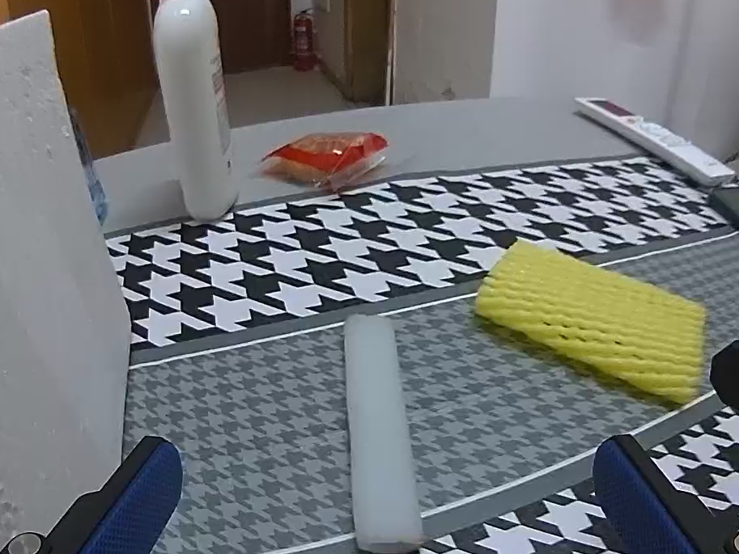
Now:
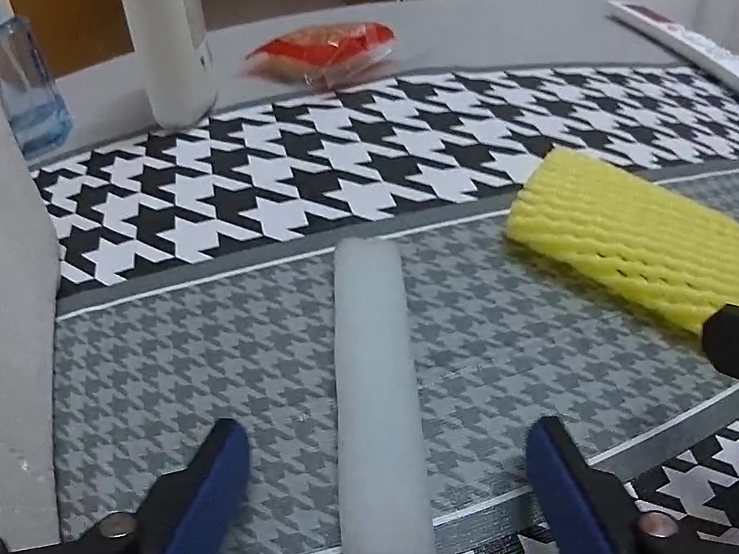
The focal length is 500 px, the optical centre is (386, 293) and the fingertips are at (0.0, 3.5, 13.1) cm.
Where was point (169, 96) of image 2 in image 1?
[200, 193]
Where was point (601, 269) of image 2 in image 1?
[547, 335]
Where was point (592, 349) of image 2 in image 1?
[540, 395]
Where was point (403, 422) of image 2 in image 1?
[397, 446]
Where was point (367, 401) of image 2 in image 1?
[371, 430]
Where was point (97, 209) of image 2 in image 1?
[143, 285]
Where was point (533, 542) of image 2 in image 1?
[495, 529]
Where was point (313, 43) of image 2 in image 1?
[320, 150]
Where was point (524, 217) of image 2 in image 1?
[488, 298]
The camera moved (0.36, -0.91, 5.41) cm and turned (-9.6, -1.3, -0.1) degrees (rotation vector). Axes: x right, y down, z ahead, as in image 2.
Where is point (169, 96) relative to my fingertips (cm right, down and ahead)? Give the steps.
Same point in image 1: (200, 193)
Lens distortion: too large to triangulate
Estimated depth ≈ 22.6 cm
Right of the camera ≈ -11.2 cm
Down from the camera ≈ -10.2 cm
Offset = (right, down, depth) - fingertips = (-11.2, -10.2, 22.6) - (0.0, 3.5, 13.1) = (-11.2, -13.7, 9.5) cm
Between the fingers? no
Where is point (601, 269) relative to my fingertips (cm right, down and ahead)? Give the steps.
Same point in image 1: (547, 335)
Lens distortion: too large to triangulate
Estimated depth ≈ 15.8 cm
Right of the camera ≈ 7.3 cm
Down from the camera ≈ -0.8 cm
Offset = (right, down, depth) - fingertips = (7.3, -0.8, 15.8) - (0.0, 3.5, 13.1) = (7.3, -4.3, 2.7) cm
Between the fingers? no
